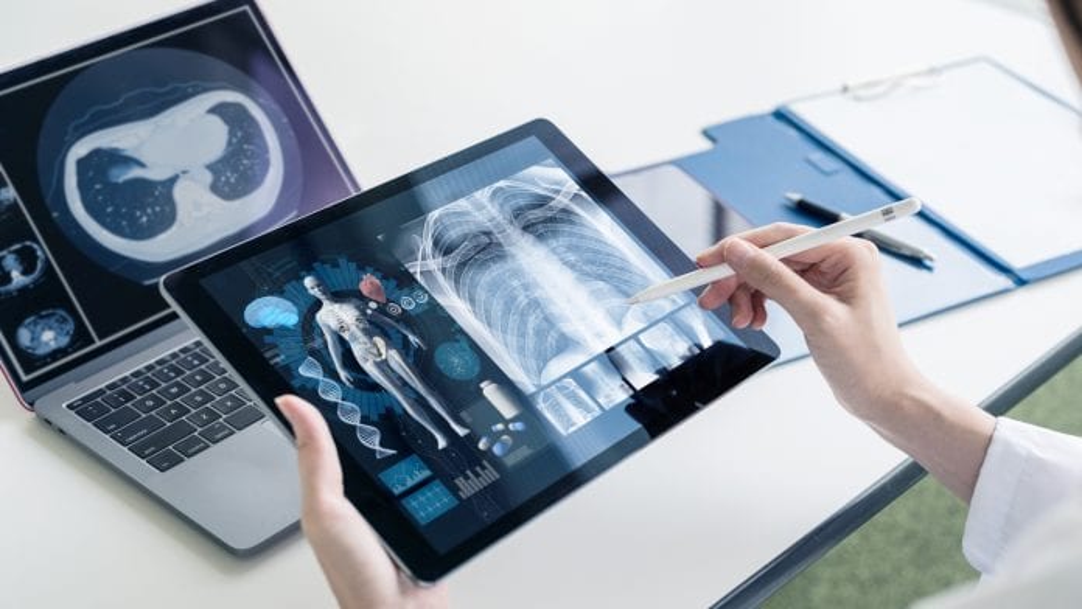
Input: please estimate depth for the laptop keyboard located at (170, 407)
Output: Approx. 1029 millimeters
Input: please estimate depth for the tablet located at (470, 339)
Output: Approx. 978 millimeters
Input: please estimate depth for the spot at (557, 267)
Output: Approx. 1026 millimeters
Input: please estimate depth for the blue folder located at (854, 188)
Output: Approx. 1278 millimeters
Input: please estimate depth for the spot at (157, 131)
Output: Approx. 1085 millimeters
